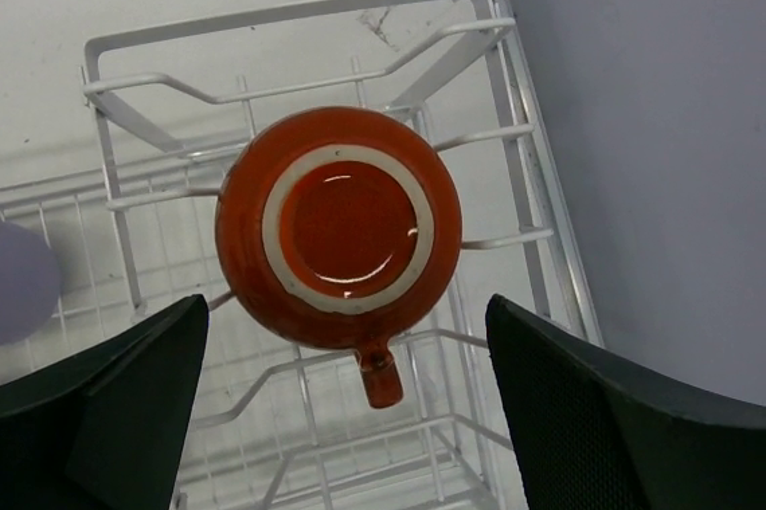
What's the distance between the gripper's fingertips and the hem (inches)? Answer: The camera can't see the hem from here.
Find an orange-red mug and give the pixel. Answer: column 340, row 226
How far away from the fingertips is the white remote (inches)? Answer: I'd need a view that shows the white remote, and this one doesn't.
